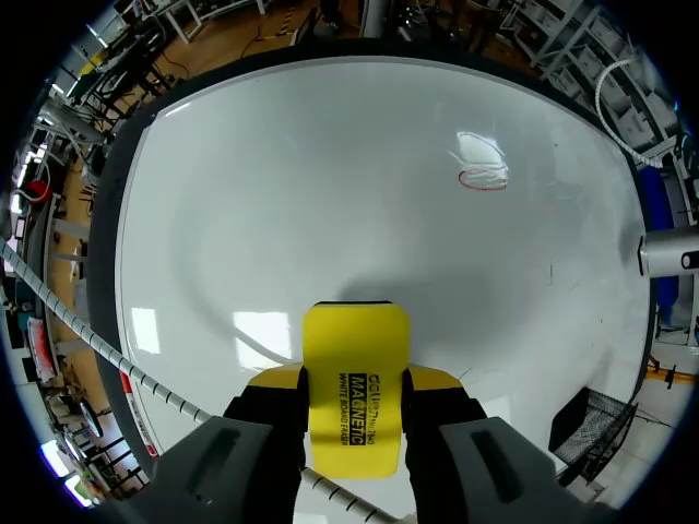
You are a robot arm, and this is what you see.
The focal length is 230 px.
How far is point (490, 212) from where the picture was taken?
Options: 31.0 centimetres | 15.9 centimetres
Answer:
15.9 centimetres
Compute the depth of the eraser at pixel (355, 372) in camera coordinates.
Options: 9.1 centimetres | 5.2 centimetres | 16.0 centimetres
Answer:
9.1 centimetres
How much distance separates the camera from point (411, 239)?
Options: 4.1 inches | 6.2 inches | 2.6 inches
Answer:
6.2 inches
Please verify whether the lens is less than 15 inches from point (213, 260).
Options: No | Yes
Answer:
Yes
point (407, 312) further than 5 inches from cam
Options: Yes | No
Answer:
Yes
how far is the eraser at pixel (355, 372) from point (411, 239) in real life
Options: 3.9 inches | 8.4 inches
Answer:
3.9 inches
